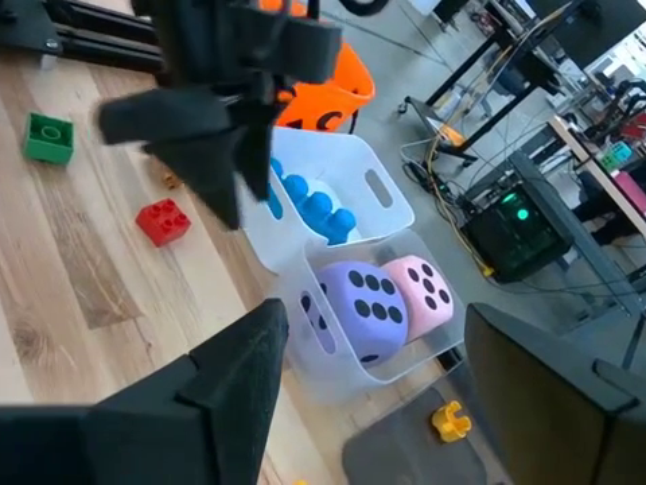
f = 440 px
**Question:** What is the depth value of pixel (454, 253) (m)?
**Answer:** 2.731 m

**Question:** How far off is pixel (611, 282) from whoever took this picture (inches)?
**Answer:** 104.2 in

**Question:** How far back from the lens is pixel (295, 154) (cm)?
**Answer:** 51.0 cm

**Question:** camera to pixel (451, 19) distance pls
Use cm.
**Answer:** 538.4 cm

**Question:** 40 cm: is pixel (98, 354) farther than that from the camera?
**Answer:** No

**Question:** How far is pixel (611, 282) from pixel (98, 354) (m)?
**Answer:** 3.047 m

